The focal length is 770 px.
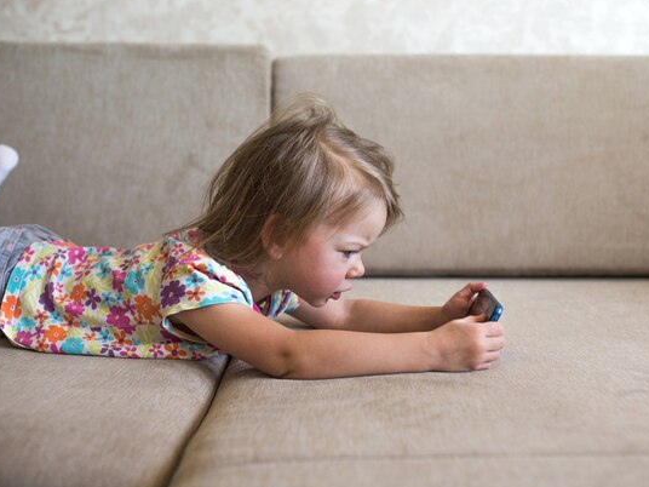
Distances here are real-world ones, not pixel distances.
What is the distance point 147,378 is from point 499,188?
96cm

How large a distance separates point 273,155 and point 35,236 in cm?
56

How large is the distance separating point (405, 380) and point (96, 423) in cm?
39

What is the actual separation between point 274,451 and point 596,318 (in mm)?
786

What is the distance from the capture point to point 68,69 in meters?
1.73

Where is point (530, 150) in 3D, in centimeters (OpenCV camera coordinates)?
(46, -21, 172)

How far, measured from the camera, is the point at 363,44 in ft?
6.83

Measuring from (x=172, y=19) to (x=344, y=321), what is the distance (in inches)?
43.6

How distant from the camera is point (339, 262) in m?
1.17

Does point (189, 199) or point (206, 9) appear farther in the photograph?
point (206, 9)

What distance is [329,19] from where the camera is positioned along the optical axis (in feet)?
6.80

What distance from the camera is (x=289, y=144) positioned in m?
1.18

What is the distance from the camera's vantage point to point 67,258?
1.38m

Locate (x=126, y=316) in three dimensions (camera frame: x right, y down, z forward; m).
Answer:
(-0.32, 0.12, 1.25)

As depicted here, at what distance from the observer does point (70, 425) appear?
888mm

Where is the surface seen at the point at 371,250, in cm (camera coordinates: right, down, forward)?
(10, 1, 172)

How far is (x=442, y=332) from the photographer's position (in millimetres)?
1072

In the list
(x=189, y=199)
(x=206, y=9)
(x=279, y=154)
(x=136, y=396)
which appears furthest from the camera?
(x=206, y=9)

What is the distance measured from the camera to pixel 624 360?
3.59 feet

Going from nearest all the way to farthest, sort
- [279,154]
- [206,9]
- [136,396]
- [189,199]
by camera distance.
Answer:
[136,396] < [279,154] < [189,199] < [206,9]

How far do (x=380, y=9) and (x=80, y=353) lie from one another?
1.29 meters

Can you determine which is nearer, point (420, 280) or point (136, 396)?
point (136, 396)

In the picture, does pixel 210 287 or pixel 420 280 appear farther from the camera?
pixel 420 280
